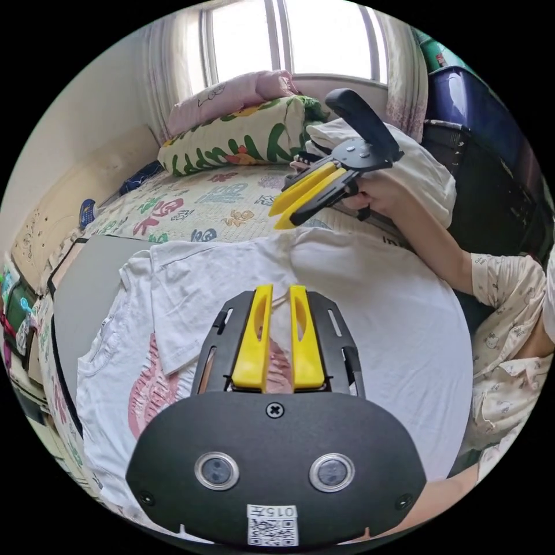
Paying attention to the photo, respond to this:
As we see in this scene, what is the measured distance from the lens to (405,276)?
0.240m

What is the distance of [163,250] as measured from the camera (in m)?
0.287

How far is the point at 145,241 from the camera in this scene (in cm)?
35.8

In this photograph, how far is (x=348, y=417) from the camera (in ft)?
0.136

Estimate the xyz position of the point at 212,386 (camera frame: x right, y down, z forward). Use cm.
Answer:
(-2.8, 4.3, 5.7)

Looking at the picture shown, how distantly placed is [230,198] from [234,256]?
0.280 m

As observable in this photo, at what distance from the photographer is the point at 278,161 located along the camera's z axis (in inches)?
24.30

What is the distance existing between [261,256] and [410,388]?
299 millimetres

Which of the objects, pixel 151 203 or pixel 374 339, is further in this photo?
pixel 151 203

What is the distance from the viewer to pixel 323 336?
3.17 inches

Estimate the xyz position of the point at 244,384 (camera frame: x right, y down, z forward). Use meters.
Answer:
(-0.015, 0.043, 0.060)

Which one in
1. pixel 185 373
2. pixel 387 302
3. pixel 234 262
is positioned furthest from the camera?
pixel 234 262

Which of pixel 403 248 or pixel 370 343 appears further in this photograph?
pixel 403 248

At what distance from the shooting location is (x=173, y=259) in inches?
11.09

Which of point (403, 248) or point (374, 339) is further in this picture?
point (403, 248)

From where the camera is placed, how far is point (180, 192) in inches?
22.29

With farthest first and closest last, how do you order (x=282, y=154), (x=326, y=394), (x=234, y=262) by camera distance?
(x=282, y=154) → (x=234, y=262) → (x=326, y=394)

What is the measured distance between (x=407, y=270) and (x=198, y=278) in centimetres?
37.6

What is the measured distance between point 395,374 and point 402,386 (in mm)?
20

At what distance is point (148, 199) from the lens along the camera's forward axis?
24.52 inches

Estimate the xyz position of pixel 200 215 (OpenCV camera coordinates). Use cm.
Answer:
(-22.0, -18.8, 39.9)

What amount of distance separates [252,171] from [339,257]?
0.587 m

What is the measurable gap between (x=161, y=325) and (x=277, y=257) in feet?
0.724
